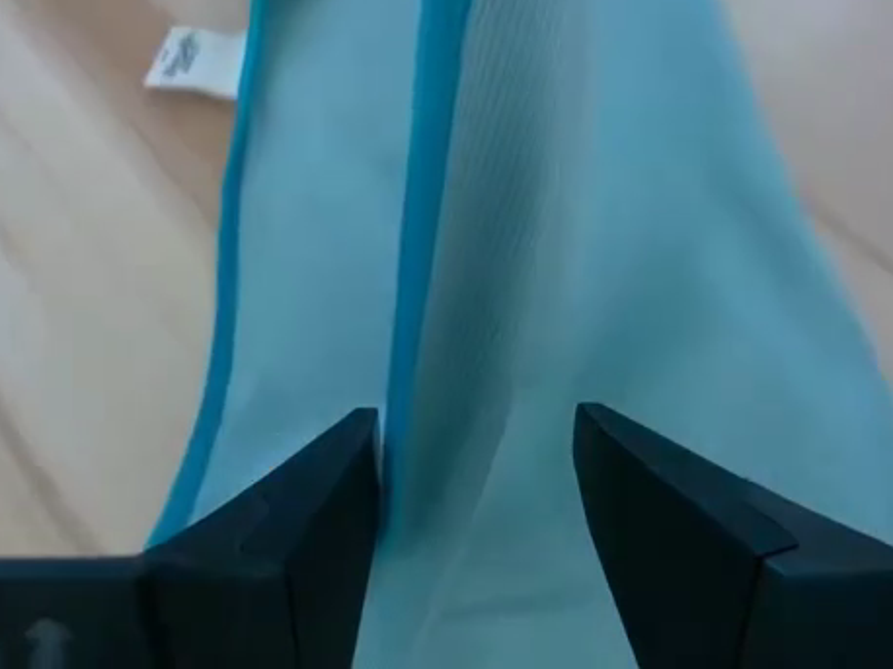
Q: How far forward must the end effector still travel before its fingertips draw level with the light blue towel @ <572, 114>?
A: Moving straight along its axis, the tool tip reaches the level of the light blue towel @ <572, 114> after 91mm.
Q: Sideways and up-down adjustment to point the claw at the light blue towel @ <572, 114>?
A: Relative to where the gripper currently aims, the light blue towel @ <572, 114> lies 34mm to the right and 50mm up.
